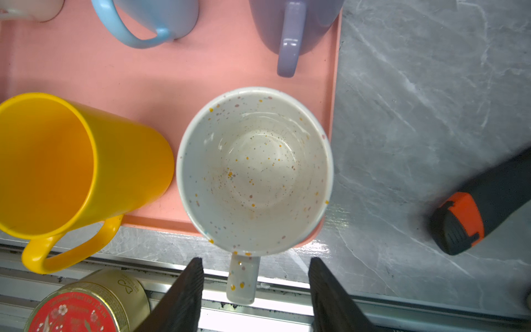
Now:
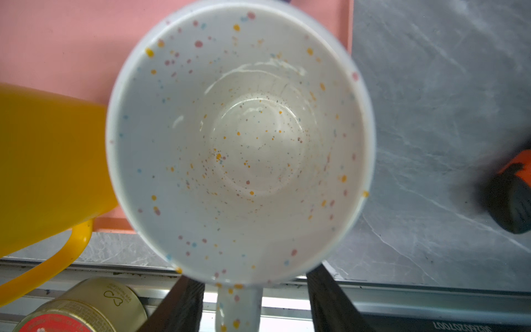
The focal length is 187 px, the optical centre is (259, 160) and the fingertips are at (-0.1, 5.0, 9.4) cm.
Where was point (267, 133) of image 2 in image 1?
[269, 160]
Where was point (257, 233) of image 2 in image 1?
[258, 229]
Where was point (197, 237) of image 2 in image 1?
[220, 225]
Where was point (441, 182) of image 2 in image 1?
[399, 211]
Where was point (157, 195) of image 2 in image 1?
[197, 193]
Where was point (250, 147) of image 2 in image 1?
[255, 169]
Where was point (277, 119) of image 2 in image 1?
[277, 150]
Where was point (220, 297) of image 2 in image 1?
[232, 267]
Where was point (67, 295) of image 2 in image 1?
[86, 279]
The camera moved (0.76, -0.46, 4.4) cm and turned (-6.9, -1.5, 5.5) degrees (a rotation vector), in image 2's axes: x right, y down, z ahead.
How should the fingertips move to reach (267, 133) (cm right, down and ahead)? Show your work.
In image 1: (269, 160)
Lens distortion: small
Corrected for the turn = (269, 160) rotated by (6.9, 1.5, -5.5) degrees = (273, 136)
Shift in x = 273 − 267 = 6 px, too small to triangulate
Depth by eye ≈ 14.2 cm
Right of the camera = (x − centre x) × depth / focal length = (267 − 259) × 14.2 / 187 = 0.6 cm
Down from the camera = (y − centre y) × depth / focal length = (133 − 160) × 14.2 / 187 = -2.1 cm
From the fingertips = (right, down, depth) − fingertips = (0.6, -2.1, 14.2) − (-0.1, 5.0, 9.4) = (0.7, -7.1, 4.8) cm
Between the fingers? no
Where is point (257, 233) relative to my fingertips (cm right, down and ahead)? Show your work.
In image 1: (258, 229)
Lens distortion: small
Corrected for the turn = (258, 229) rotated by (6.9, 1.5, -5.5) degrees = (268, 204)
Shift in y = 204 − 233 = -29 px
Pixels from centre = 204 − 160 = 44 px
Depth = (focal length × move down − pixels from centre × move ahead) / shift = (187 × (-0.46) − 44 × 4.4) / (-29) = (-86.02 − 193.6) / (-29) = -279.62 / (-29) = 9.6 cm
Right of the camera ≈ -0.1 cm
Down from the camera ≈ 3.5 cm
From the fingertips = (right, down, depth) − fingertips = (-0.1, 3.5, 9.6) − (-0.1, 5.0, 9.4) = (0.0, -1.5, 0.2) cm
Between the fingers? maybe
